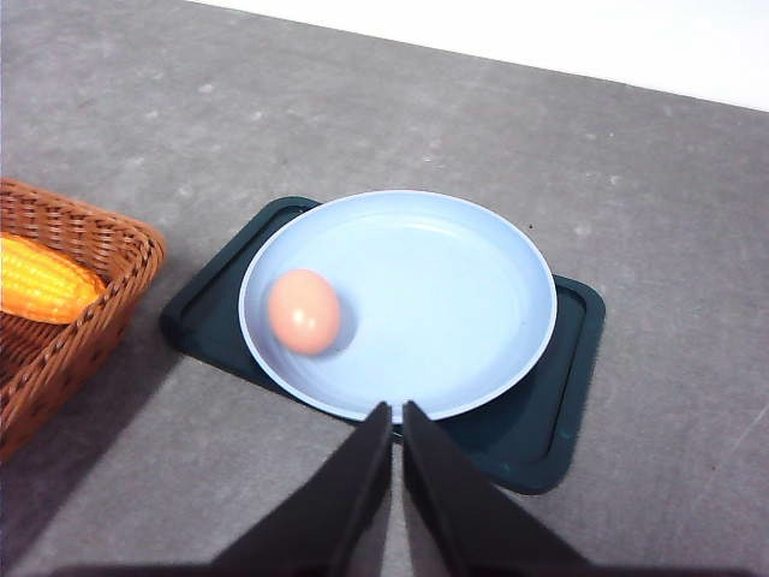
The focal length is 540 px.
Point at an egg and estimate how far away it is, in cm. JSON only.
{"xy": [303, 310], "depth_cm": 31.9}
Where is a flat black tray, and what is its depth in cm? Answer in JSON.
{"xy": [553, 408], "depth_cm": 32.2}
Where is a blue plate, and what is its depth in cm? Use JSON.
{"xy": [481, 299], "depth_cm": 36.8}
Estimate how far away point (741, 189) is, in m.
0.489
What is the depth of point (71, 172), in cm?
47.4
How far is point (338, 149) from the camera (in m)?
0.513
